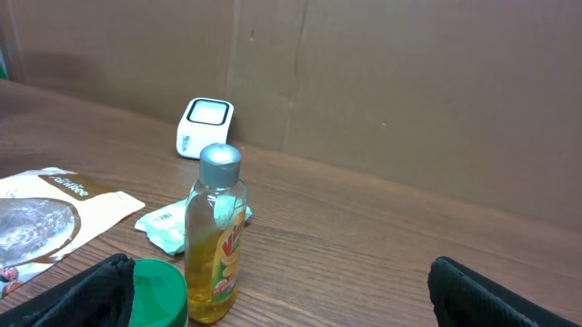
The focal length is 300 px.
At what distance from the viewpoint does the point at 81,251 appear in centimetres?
31.9

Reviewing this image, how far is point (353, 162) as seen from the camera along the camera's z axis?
628 millimetres

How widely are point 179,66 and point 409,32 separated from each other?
48.0 centimetres

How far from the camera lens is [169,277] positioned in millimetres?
208

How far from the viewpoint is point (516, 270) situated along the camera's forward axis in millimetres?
413

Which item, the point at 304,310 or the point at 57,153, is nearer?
the point at 304,310

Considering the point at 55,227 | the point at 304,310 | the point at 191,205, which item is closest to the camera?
the point at 191,205

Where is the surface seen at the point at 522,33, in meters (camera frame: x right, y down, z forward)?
(0.377, -0.208, 0.470)

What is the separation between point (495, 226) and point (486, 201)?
8.1 cm

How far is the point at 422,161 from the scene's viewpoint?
587mm

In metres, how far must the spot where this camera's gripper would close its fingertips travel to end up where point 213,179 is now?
0.138

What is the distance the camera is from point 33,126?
0.568 meters

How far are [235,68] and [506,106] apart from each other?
51.9cm

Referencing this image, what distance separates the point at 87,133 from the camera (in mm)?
579

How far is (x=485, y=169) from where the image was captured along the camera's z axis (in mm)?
560

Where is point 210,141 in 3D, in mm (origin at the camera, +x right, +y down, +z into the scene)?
(-142, -38, 540)

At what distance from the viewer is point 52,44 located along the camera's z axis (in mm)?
740

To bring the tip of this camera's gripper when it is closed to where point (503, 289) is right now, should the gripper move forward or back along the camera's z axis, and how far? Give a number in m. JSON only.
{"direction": "back", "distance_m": 0.025}

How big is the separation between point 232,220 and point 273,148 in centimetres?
44.1

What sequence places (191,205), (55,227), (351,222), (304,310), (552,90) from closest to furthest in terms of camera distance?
(191,205)
(304,310)
(55,227)
(351,222)
(552,90)

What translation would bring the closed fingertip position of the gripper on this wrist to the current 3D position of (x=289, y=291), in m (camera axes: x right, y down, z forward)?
(0.002, 0.105, 0.223)

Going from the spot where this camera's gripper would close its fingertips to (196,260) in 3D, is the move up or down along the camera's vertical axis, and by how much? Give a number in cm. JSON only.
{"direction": "down", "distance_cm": 4.5}

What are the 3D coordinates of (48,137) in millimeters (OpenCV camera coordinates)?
(-443, -45, 540)

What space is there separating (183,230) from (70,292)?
285 millimetres

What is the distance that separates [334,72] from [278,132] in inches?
6.81

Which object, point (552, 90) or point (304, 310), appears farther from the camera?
point (552, 90)
